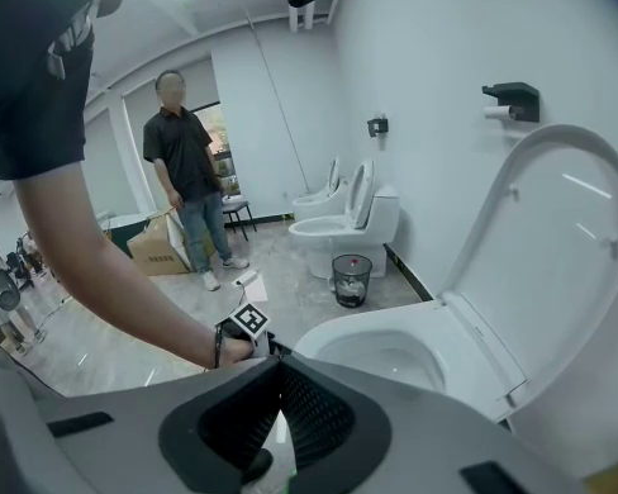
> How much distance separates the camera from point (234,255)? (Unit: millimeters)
2016 mm
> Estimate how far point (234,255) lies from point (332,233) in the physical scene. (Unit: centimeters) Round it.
124 cm
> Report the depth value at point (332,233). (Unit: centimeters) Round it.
125 cm
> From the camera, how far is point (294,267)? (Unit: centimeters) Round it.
167 cm
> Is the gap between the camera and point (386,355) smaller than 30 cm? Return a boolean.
false
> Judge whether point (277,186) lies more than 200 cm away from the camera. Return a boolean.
true
